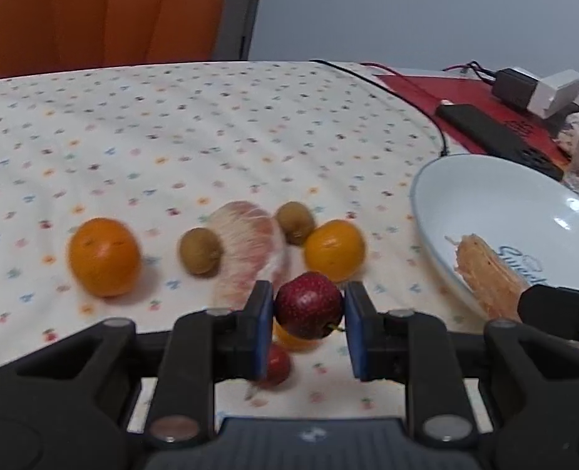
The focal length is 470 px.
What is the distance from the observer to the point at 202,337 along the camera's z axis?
95mm

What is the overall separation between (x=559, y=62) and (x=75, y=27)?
3.260 feet

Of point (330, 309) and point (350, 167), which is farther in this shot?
point (350, 167)

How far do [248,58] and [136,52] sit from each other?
1224 millimetres

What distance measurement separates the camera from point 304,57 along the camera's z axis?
1.612 m

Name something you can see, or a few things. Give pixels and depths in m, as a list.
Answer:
- small dark red fruit (308,303): 0.143 m

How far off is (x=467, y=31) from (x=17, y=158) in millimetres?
1001

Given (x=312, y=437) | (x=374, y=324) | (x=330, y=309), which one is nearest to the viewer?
(x=312, y=437)

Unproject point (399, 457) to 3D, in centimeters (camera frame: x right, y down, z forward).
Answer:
(1.4, 3.0, 5.6)

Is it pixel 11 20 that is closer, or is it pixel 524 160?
pixel 524 160

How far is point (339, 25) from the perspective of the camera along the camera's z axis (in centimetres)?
138.8

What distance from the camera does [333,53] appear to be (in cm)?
144.5

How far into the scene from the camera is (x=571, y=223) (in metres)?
0.357

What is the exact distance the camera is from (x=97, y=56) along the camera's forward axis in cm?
87.1

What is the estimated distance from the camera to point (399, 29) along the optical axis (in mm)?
1167

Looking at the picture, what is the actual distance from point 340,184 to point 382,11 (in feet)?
3.428

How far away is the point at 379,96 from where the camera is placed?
1.721 feet

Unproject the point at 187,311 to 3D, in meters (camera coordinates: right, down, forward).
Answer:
(-0.056, 0.043, 0.253)
